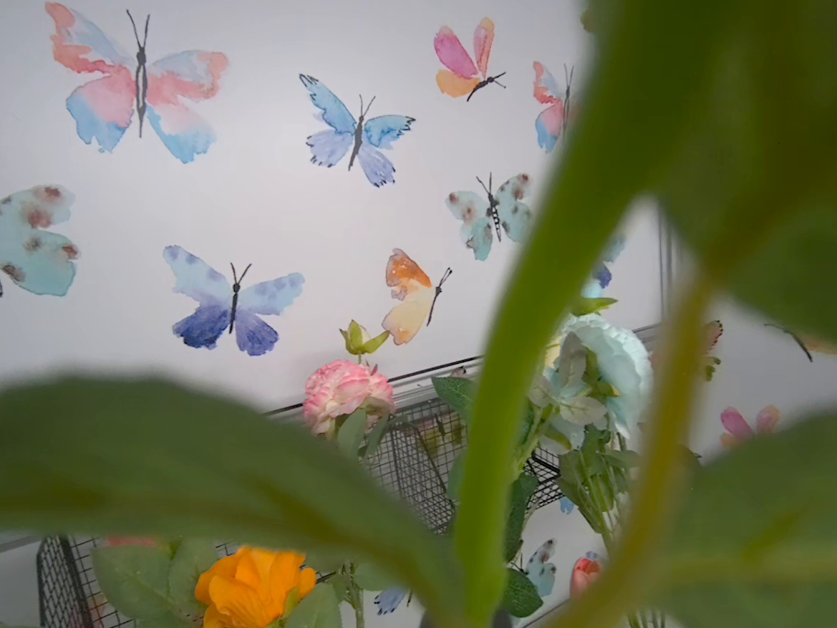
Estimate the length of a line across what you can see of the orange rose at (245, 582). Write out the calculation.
Real span ~ 5.1 cm
Endpoints: (228, 556), (272, 623)
Span in the image = sqrt((272 - 228)**2 + (623 - 556)**2) = 80 px
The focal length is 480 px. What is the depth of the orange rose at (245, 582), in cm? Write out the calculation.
Depth = focal length * real span / span in the image = 480 * 5.1 / 80 = 30.6 cm
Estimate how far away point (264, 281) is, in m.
0.530
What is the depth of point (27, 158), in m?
0.418
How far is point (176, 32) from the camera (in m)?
0.463
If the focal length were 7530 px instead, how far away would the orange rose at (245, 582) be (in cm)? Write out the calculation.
Depth = focal length * real span / span in the image = 7530 * 5.1 / 80 = 480.0 cm
